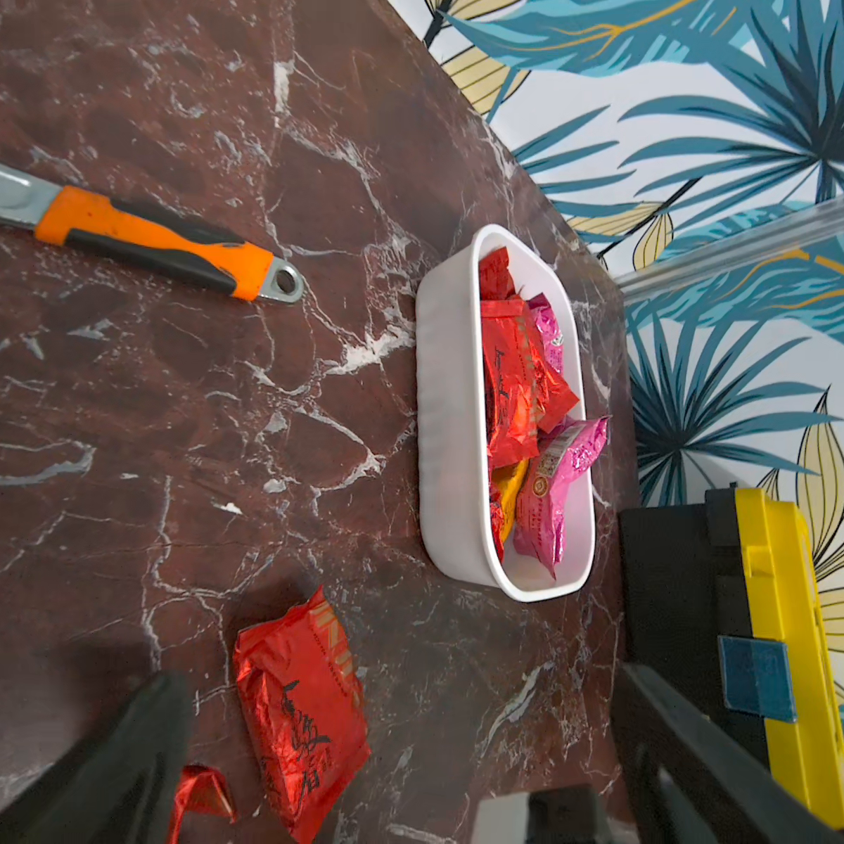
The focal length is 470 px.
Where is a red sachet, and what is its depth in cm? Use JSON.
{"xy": [299, 690], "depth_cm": 22.3}
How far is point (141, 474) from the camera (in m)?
0.20
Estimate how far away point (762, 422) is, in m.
0.67
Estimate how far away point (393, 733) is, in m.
0.29
